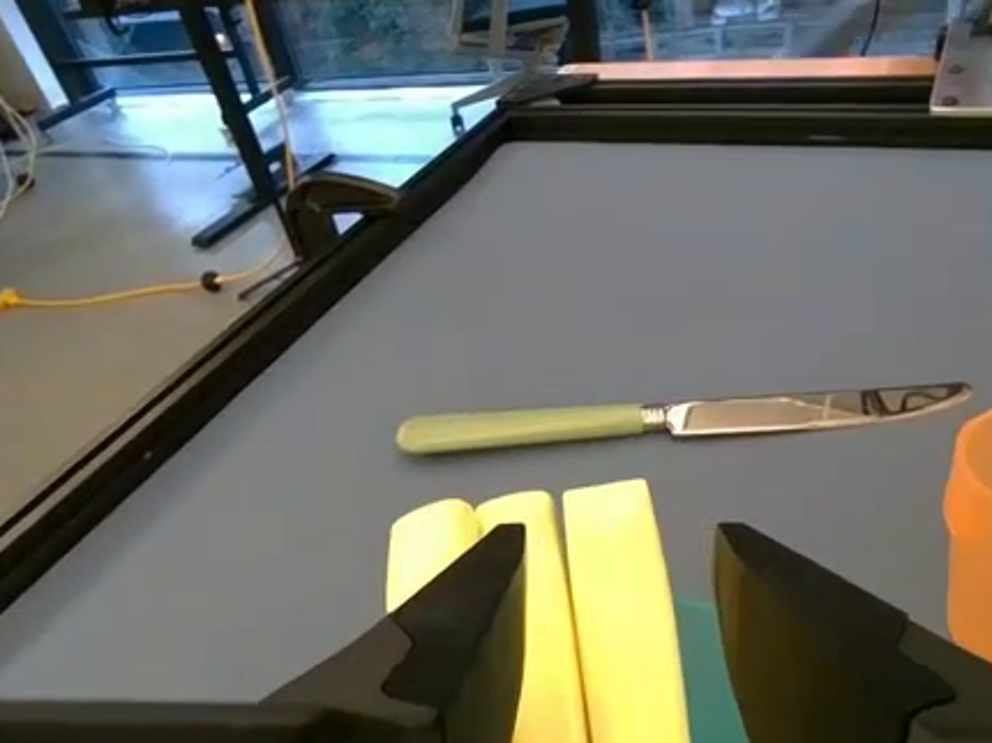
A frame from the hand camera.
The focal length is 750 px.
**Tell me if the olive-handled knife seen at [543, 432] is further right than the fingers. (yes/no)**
No

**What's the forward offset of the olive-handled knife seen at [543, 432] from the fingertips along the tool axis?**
Close to 168 mm.

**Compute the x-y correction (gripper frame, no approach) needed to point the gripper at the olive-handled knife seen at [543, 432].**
Go 13 mm left and 44 mm down.

